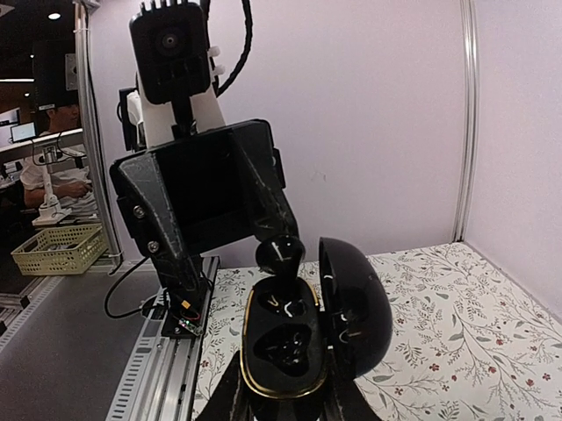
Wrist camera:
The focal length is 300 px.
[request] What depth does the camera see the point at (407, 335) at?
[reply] Approximately 0.474 metres
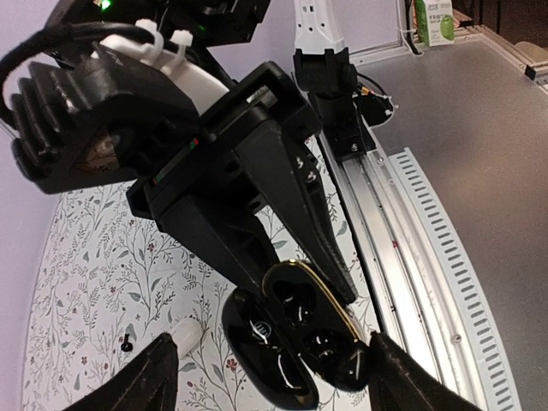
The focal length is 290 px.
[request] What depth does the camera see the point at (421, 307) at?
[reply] Approximately 0.292 metres
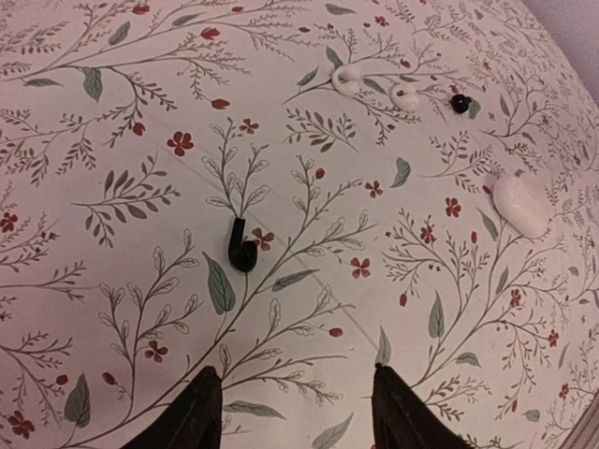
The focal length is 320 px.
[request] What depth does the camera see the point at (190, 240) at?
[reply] Approximately 0.172 metres
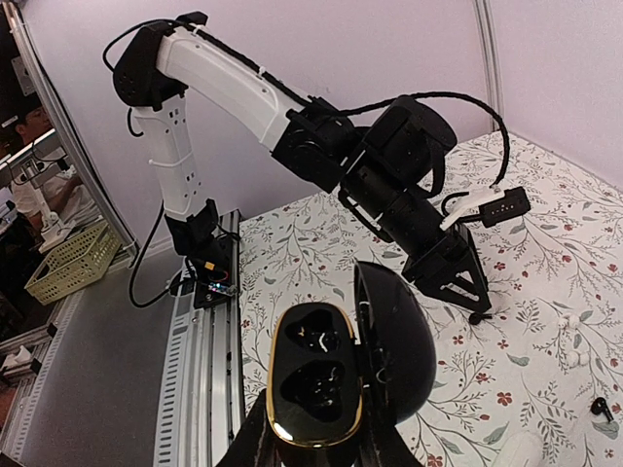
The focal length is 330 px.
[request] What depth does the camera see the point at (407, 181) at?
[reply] Approximately 0.303 metres
